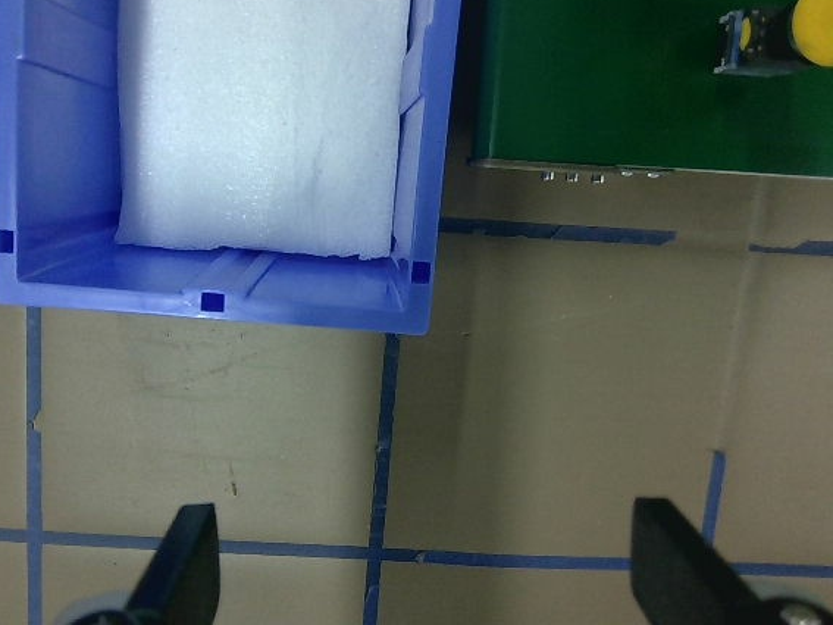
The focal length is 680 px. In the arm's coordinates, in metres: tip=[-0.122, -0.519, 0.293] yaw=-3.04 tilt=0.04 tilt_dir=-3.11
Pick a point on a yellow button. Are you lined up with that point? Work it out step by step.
Yellow button: pixel (811, 22)
Spot straight below the gripper: (372, 308)
Error right in the image ≈ 0.189 m
Error up in the image ≈ 0.148 m
Image right, in the arm's axes = (cos(yaw), sin(yaw)) = (cos(-3.04), sin(-3.04)) = (-0.995, -0.101)
Image up, in the arm's axes = (-sin(yaw), cos(yaw)) = (0.101, -0.995)
Move = error right · image right + error up · image up = 0.189 · (-0.995, -0.101) + 0.148 · (0.101, -0.995) = (-0.173, -0.166) m
Goal = tip + move = (-0.122, -0.519) + (-0.173, -0.166) = (-0.295, -0.685) m
Distance to move = √((-0.173)² + (-0.166)²) = 0.240 m
Lined up (within 0.02 m)? 0.240 ≥ 0.02, so no
